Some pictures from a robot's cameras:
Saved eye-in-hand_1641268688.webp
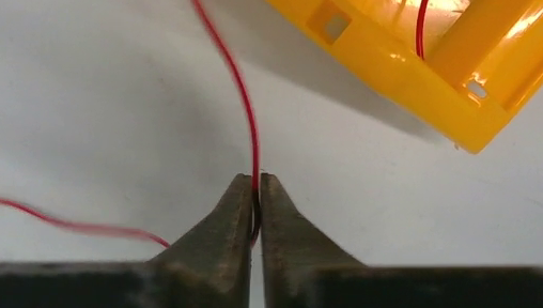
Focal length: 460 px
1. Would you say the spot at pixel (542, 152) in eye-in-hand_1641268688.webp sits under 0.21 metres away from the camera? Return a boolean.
true
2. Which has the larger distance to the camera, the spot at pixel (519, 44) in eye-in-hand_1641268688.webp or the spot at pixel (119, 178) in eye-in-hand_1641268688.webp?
the spot at pixel (119, 178) in eye-in-hand_1641268688.webp
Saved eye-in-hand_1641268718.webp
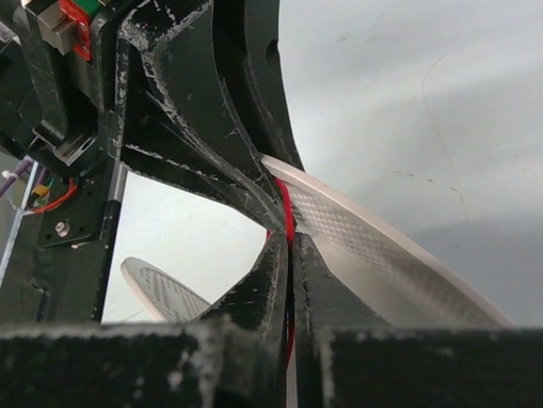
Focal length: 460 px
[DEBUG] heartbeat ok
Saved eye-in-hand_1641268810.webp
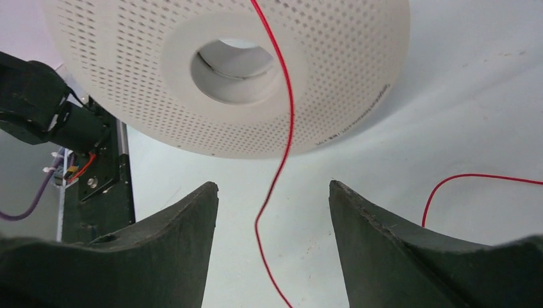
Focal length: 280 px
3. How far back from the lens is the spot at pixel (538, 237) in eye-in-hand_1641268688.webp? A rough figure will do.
around 0.17 metres
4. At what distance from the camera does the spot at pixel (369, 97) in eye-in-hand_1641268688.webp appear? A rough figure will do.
around 0.17 metres
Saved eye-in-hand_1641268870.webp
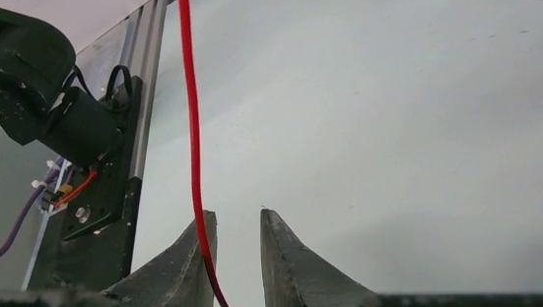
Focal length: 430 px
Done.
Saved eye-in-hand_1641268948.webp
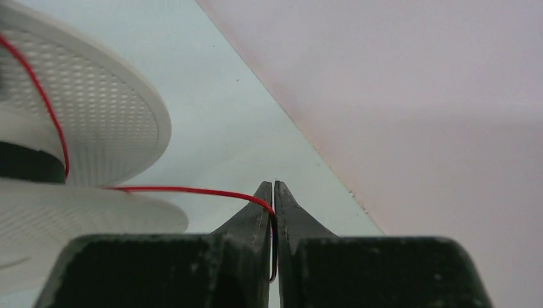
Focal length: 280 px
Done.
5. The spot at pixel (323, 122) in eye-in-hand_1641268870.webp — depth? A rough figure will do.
around 0.29 metres
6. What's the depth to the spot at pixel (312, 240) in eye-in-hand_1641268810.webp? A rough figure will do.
around 0.24 metres
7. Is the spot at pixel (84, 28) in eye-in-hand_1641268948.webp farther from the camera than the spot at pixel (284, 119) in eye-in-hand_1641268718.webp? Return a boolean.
true
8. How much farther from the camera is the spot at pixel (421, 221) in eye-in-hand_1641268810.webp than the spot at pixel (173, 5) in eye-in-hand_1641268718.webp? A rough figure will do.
0.11 metres
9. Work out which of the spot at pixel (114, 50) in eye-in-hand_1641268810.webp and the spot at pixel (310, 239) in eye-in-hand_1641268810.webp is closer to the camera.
the spot at pixel (114, 50) in eye-in-hand_1641268810.webp
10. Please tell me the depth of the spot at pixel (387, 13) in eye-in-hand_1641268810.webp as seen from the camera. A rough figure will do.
around 0.14 metres
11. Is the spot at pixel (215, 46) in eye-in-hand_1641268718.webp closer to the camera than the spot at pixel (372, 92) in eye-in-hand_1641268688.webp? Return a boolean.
true
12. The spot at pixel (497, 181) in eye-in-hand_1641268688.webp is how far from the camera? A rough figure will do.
around 0.17 metres
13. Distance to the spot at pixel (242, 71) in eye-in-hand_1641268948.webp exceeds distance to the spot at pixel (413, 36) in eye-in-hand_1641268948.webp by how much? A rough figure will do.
around 0.15 metres
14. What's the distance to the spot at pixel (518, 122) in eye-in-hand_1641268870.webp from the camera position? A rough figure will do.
around 0.22 metres
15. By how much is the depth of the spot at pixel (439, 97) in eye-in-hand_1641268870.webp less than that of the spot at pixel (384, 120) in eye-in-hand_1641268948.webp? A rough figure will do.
0.31 metres
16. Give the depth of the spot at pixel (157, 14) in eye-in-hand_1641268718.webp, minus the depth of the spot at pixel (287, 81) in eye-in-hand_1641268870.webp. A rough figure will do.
-0.23 metres
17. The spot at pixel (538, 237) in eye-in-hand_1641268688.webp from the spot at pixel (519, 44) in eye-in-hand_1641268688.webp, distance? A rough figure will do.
around 0.09 metres
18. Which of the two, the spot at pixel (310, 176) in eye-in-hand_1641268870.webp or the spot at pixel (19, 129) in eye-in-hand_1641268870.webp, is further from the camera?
the spot at pixel (19, 129) in eye-in-hand_1641268870.webp
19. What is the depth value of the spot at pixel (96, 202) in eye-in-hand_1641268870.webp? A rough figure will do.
around 0.37 metres
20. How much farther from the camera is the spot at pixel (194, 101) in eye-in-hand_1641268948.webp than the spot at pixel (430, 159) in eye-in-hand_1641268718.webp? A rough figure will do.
0.13 metres
